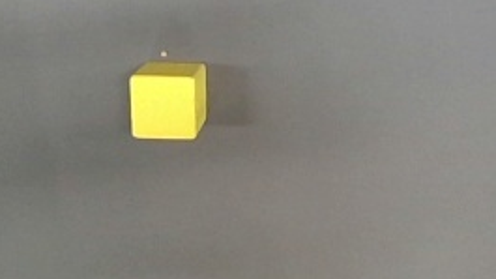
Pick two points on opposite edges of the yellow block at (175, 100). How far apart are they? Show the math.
Physical span ≈ 5.4 cm
Edge pixels: (131, 100), (204, 100)
Span in the image = 204 - 131 = 73 px
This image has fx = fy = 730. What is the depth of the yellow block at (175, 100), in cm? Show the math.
Distance = focal length · physical span / span in the image = 730 · 5.4 / 73 = 54.0 cm
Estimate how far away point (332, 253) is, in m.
0.615
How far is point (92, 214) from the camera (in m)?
0.615
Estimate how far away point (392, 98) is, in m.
0.588
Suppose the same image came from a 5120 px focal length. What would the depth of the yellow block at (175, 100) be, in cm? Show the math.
Distance = focal length · physical span / span in the image = 5120 · 5.4 / 73 = 378.7 cm
